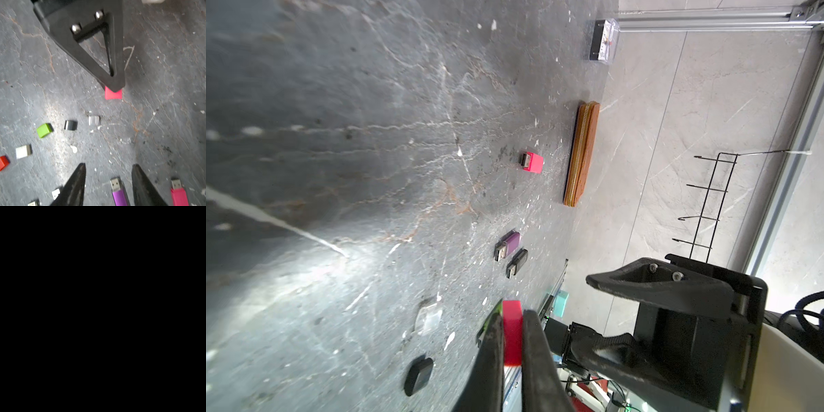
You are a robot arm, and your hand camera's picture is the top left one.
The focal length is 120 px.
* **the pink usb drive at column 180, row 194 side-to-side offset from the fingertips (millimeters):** right by 102
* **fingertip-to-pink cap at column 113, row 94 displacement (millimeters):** right by 2, then up by 38, then forward by 56
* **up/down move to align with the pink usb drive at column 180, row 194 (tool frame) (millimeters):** down by 101
